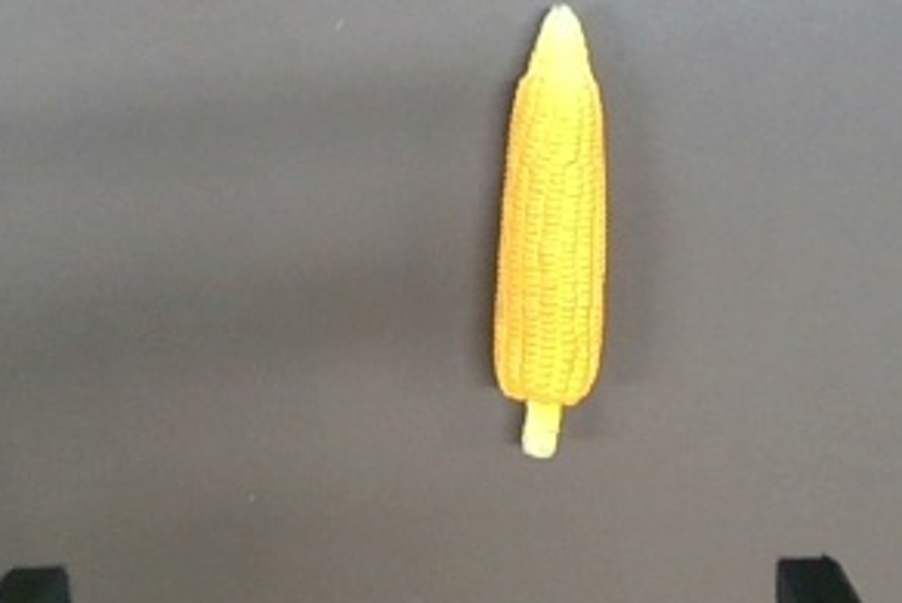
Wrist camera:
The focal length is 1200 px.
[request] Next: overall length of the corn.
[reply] 21.2 centimeters
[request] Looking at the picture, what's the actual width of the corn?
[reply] 4.7 centimeters
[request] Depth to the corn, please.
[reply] 53.2 centimeters
